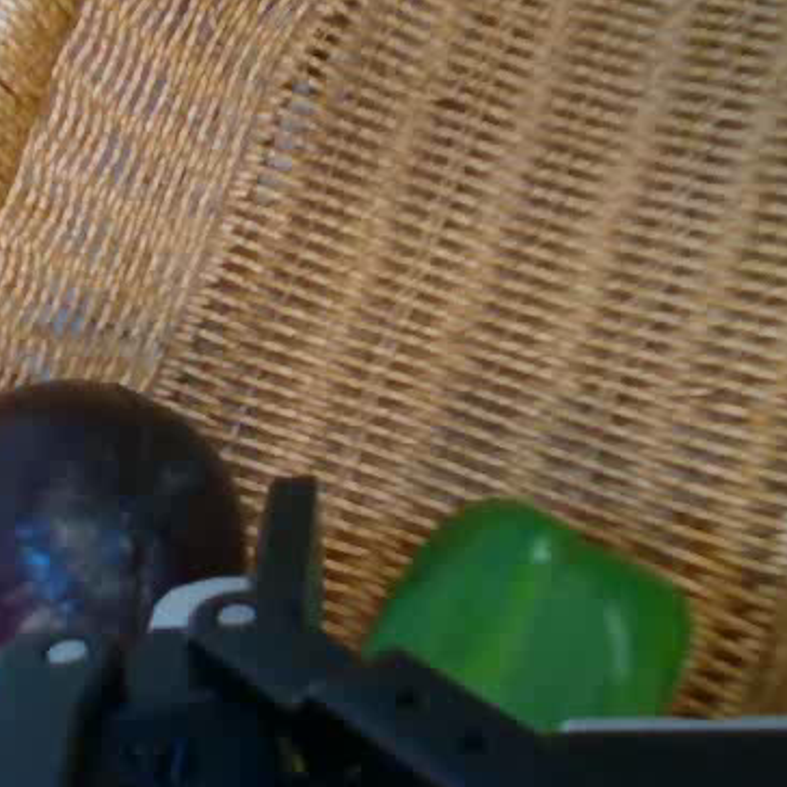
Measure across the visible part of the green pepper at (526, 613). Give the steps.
True span ≈ 5.9 cm
Edges: (411, 563), (680, 681)
Span in pixels = √((680 - 411)² + (681 - 563)²) = 294 px
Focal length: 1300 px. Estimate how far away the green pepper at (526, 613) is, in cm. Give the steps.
Depth = focal length × true span / span in pixels = 1300 × 5.9 / 294 = 26.1 cm
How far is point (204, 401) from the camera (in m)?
0.358
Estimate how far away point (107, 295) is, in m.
0.357
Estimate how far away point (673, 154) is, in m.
0.340
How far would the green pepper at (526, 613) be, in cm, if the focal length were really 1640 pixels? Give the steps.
Depth = focal length × true span / span in pixels = 1640 × 5.9 / 294 = 32.9 cm
